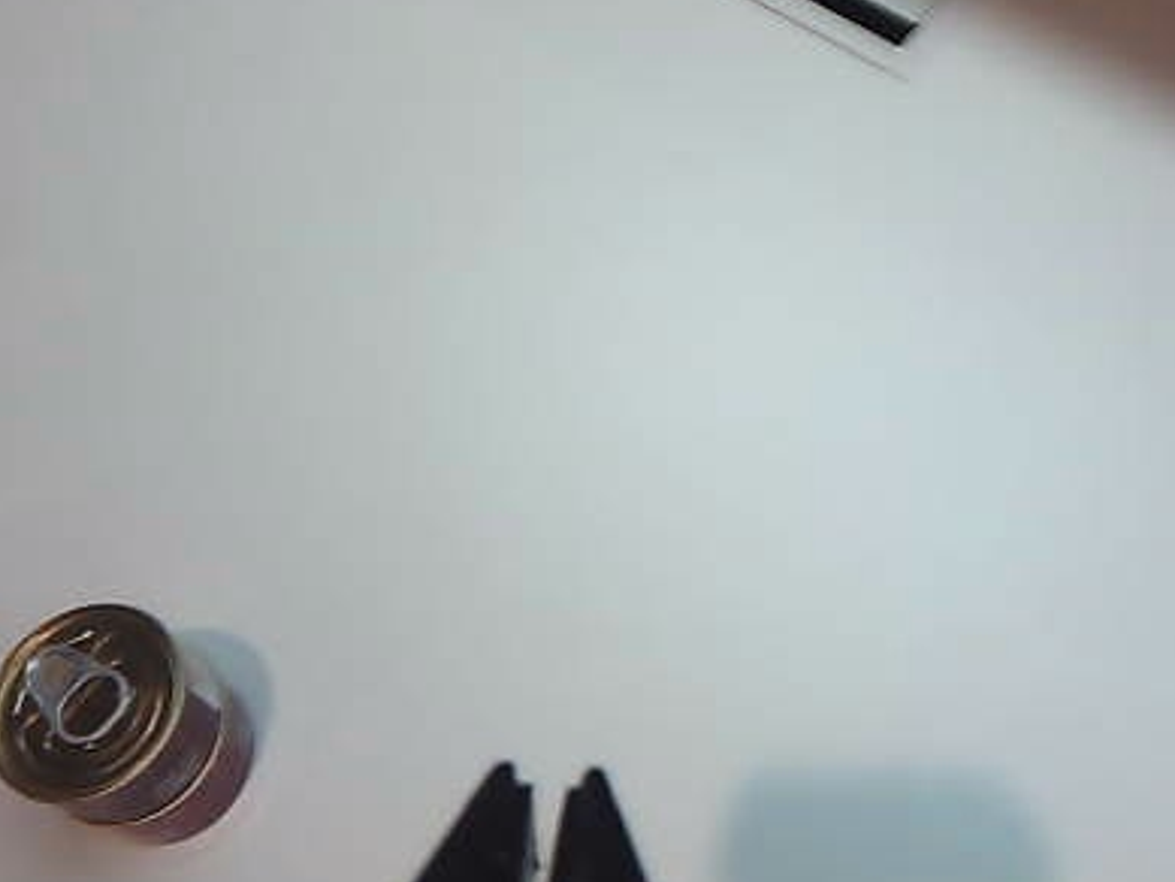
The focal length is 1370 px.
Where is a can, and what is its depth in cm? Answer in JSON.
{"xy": [113, 726], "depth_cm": 38.2}
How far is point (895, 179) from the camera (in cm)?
55.5
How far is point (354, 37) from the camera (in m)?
0.59
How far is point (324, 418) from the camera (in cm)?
50.5
